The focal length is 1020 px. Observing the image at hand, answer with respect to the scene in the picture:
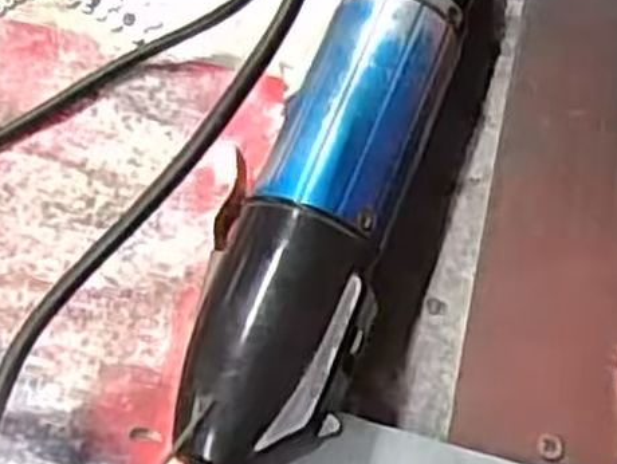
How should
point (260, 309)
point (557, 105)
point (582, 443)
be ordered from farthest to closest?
point (557, 105)
point (582, 443)
point (260, 309)

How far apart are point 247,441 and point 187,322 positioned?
55mm

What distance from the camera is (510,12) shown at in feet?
1.065

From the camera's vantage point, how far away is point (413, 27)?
0.919ft

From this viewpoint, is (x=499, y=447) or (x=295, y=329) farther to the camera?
(x=499, y=447)

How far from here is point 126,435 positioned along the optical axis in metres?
0.281

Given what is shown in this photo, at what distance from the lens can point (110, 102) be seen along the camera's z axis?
1.032 ft

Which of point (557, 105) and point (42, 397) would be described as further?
point (557, 105)

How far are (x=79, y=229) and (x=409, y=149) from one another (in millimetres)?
101

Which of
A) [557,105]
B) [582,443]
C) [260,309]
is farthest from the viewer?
[557,105]

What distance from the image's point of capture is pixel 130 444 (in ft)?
0.918

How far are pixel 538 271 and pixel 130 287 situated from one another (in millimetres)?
117

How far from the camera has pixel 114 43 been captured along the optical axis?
323 millimetres

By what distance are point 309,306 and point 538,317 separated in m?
0.075

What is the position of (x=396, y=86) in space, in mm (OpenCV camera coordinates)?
(24, -40, 275)

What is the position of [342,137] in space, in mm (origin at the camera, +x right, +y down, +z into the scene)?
(9, -25, 268)

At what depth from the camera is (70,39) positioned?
32.2 centimetres

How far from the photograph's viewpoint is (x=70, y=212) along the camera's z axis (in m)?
0.304

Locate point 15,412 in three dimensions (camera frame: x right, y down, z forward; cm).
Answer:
(-7.9, 4.8, 28.2)

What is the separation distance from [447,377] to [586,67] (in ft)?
0.357

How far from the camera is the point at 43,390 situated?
0.935 feet

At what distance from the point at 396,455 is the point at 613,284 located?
0.262 ft

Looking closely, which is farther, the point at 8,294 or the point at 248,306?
the point at 8,294
